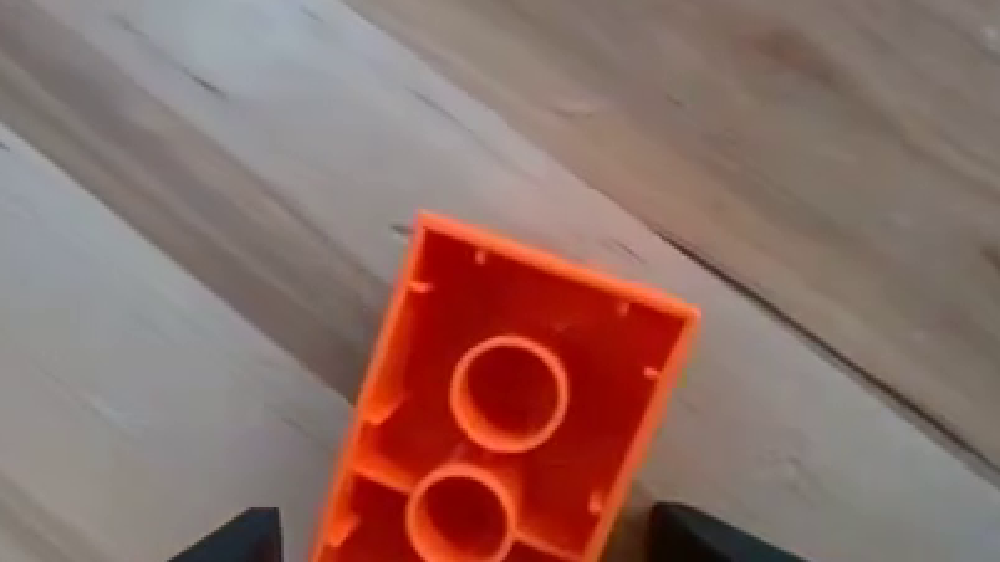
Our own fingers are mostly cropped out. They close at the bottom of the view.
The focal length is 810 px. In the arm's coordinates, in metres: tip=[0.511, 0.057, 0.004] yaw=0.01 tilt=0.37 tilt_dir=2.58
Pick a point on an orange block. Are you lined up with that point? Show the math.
Orange block: at (528, 359)
Going straight down, the gripper lands at: (482, 536)
Offset right in the image: about 0.008 m
Offset up in the image: about 0.026 m
Image right, in the arm's axes = (cos(yaw), sin(yaw)) = (cos(0.01), sin(0.01)) = (1.000, 0.010)
Image up, in the arm's axes = (-sin(yaw), cos(yaw)) = (-0.010, 1.000)
Move = offset right * image right + offset up * image up = 0.008 * (1.000, 0.010) + 0.026 * (-0.010, 1.000) = (0.008, 0.026) m
New position = tip + move = (0.511, 0.057) + (0.008, 0.026) = (0.519, 0.083) m
Distance to move = sqrt(0.008^2 + 0.026^2) = 0.027 m
Lined up (within 0.02 m)? 0.027 >= 0.02, so no
